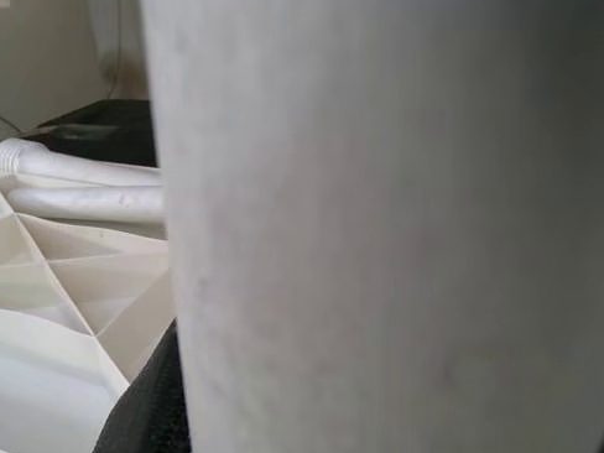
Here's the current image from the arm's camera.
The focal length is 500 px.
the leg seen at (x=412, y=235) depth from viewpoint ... 0.047 m.
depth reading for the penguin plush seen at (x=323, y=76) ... Not visible.
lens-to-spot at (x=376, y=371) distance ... 0.052 m.
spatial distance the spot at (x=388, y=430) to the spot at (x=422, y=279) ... 0.019 m.
